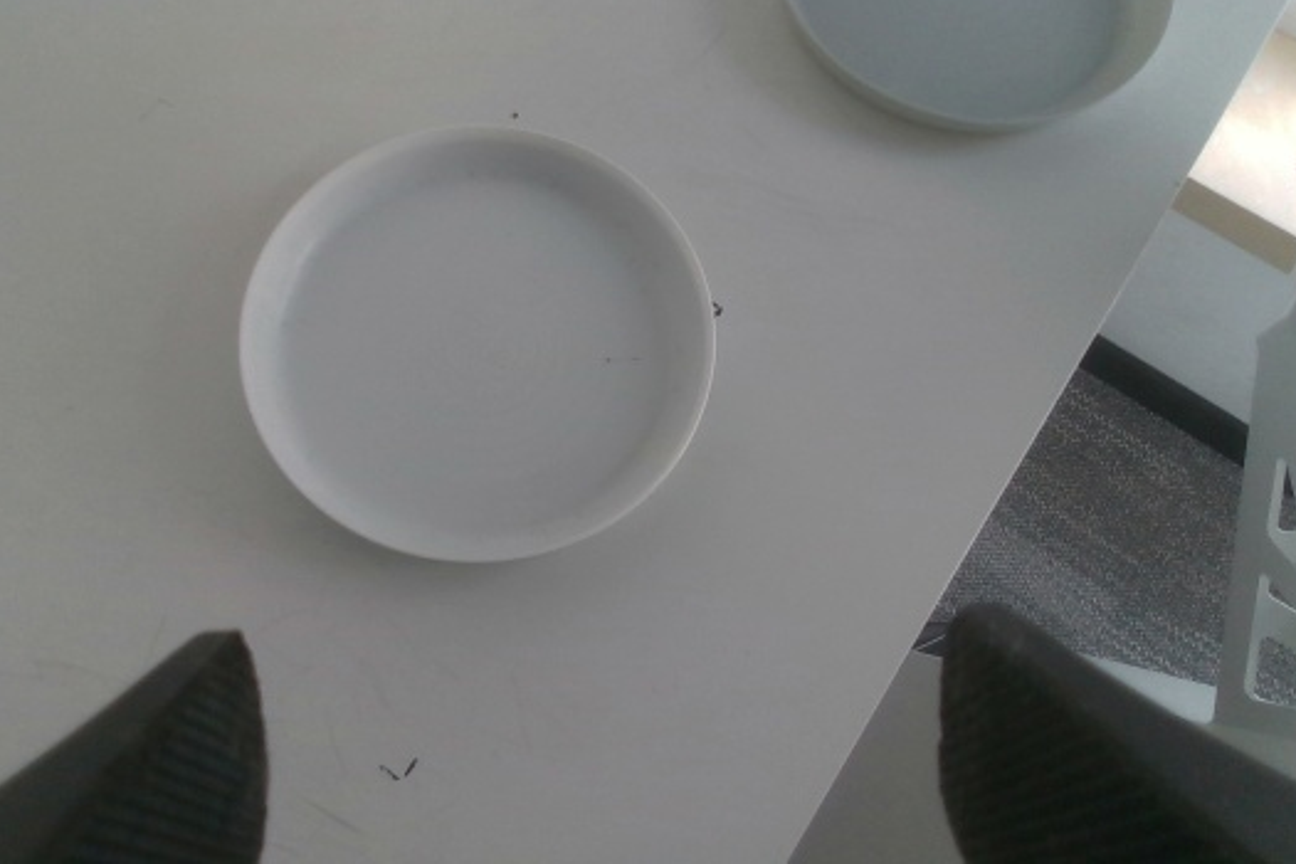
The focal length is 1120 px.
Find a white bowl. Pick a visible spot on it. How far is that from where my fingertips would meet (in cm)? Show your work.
Where the fingertips would meet: at (609, 711), depth ≈ 11.9 cm
White bowl: at (480, 344), depth ≈ 43.0 cm
Forward = object depth − fingertip depth = 43.0 − 11.9 = 31.1 cm
Right of the fingertips ≈ -3.9 cm
Down from the fingertips ≈ -6.0 cm
Distance = √(forward² + right² + down²) = √(31.1² + (-3.9)² + (-6.0)²) = 31.9 cm
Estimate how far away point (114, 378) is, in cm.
43.9
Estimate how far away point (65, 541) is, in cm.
41.2
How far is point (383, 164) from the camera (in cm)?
44.0
